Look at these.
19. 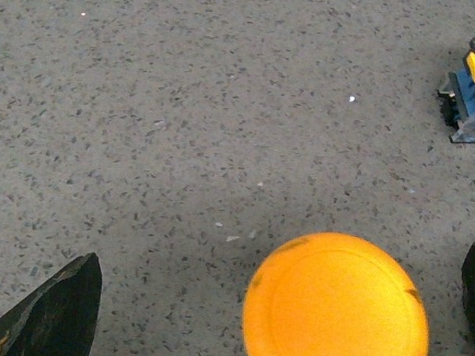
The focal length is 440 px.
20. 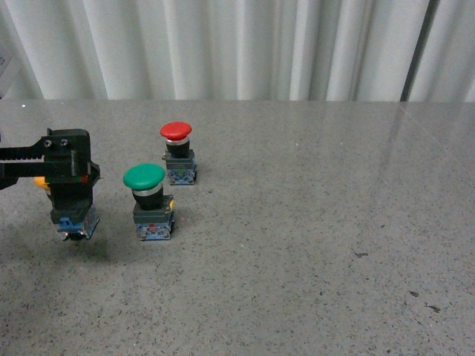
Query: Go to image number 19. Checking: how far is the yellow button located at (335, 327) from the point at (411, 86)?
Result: 15.4 cm
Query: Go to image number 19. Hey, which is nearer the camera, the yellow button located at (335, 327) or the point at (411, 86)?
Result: The yellow button located at (335, 327)
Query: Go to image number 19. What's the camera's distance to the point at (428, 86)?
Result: 20.5 cm
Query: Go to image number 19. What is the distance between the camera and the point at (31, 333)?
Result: 7.2 cm
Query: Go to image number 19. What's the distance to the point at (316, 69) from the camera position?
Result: 20.6 cm
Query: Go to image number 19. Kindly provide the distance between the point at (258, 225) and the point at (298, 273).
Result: 8.2 cm
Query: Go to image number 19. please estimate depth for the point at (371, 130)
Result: 19.2 cm
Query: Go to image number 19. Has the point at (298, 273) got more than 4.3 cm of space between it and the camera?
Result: Yes
